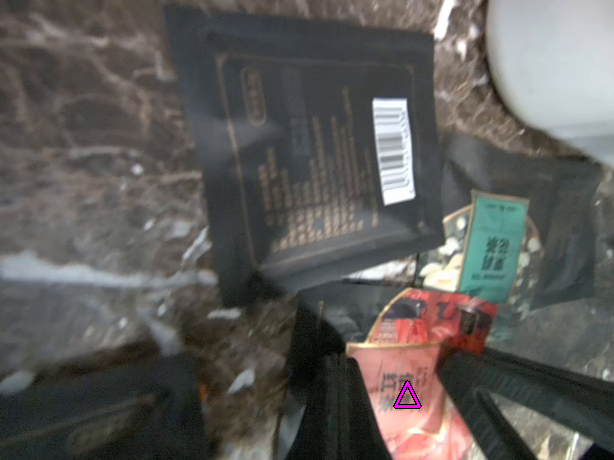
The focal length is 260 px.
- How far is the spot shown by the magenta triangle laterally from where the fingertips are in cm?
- Right: 2.5 cm.
